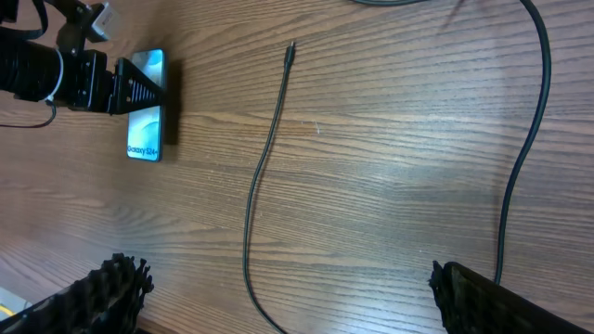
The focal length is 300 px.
- How do the spot at pixel (402, 81) and the spot at pixel (244, 36) compare, which is closer to the camera?
- the spot at pixel (402, 81)
- closest to cam between the spot at pixel (49, 16) and the spot at pixel (291, 247)?
- the spot at pixel (291, 247)
- Distance from camera: which is greater, the spot at pixel (456, 57) or the spot at pixel (355, 193)?
- the spot at pixel (355, 193)
- How far off is the spot at pixel (248, 45) from whoever took this picture?
- about 39.8 cm
- How far is the spot at pixel (402, 81) from the spot at pixel (244, 36)?
- about 21.6 cm
